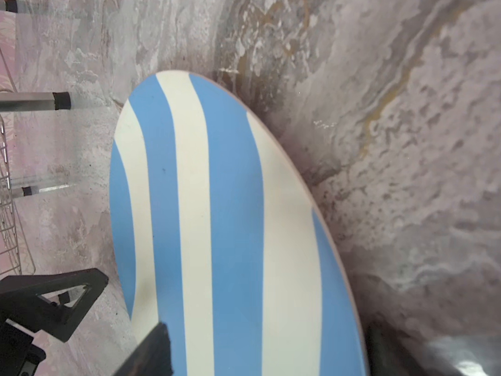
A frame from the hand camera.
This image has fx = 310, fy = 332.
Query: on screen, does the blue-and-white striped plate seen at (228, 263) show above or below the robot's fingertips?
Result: above
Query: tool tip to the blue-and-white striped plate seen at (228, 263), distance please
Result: 0.046 meters
